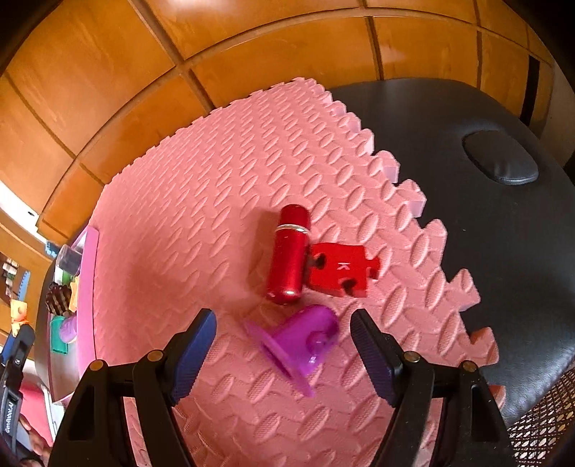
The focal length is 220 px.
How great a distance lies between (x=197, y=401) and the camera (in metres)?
0.13

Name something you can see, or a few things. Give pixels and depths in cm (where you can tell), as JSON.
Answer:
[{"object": "black padded table", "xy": [503, 252]}, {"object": "red cylinder", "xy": [289, 250], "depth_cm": 14.5}, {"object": "pink foam mat", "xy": [201, 201], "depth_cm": 23.9}]

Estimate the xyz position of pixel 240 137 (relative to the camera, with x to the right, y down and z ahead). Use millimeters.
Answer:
(-61, -163, 283)

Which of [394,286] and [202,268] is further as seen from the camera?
[202,268]

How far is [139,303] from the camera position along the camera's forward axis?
0.656 ft

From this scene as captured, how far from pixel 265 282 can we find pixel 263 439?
11.8 centimetres

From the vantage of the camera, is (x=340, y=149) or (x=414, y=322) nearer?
(x=414, y=322)

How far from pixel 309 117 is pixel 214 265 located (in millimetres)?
227

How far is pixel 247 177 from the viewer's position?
23.2cm

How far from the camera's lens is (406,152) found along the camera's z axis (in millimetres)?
213

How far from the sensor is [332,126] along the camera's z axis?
233 millimetres

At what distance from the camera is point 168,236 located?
23.1cm

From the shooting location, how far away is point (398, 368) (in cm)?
6.5

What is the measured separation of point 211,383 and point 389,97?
45.6cm

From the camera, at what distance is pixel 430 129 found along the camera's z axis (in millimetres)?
223

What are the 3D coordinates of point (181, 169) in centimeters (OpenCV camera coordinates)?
(-15.6, -12.5, 29.6)

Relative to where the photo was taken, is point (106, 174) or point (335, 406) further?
point (106, 174)
